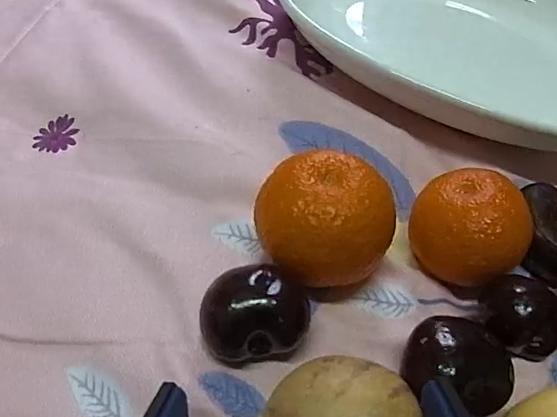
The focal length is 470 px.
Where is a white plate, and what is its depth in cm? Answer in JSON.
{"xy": [475, 45], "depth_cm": 27.2}
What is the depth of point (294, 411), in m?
0.11
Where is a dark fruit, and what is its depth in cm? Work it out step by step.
Location: (253, 312)
Edges: (200, 322), (307, 304)
Size in pixels = sqrt((307 - 200)^2 + (322 - 304)^2) = 109 px
Real size ≈ 3.2 cm
Depth = focal length * real size / size in pixels = 470 * 3.2 / 109 = 13.8 cm
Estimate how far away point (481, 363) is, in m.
0.13
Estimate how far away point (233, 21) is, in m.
0.27
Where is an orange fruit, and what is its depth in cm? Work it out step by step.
Location: (325, 211)
Edges: (271, 173), (382, 258)
Size in pixels = sqrt((382 - 271)^2 + (258 - 173)^2) = 140 px
Real size ≈ 4.5 cm
Depth = focal length * real size / size in pixels = 470 * 4.5 / 140 = 15.1 cm
